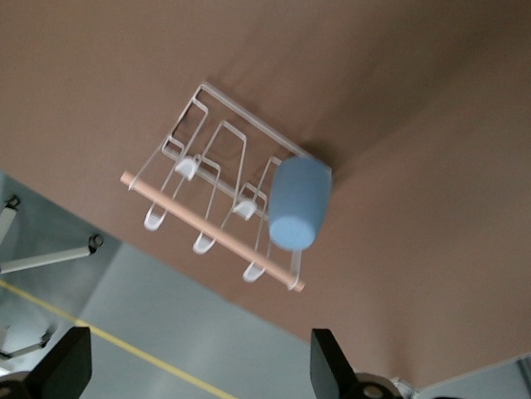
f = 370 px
Input: Along the approach vector, what's the offset from the TCP to the small light-blue plastic cup, in mm? Number only.
Output: 300
Input: Would you say the wooden dowel is left or right of the gripper?
Output: left
Input: Lateral offset direction of the small light-blue plastic cup relative to the TCP: left or right?
Output: right
Input: In the camera on the hand, the small light-blue plastic cup is how much up or down from the gripper center line, in mm? Number only. Positive means down.
Output: -41
Input: find the forward offset of the wooden dowel from the fingertips along the gripper's pointing direction
I need it in mm. Number only.
Output: 259
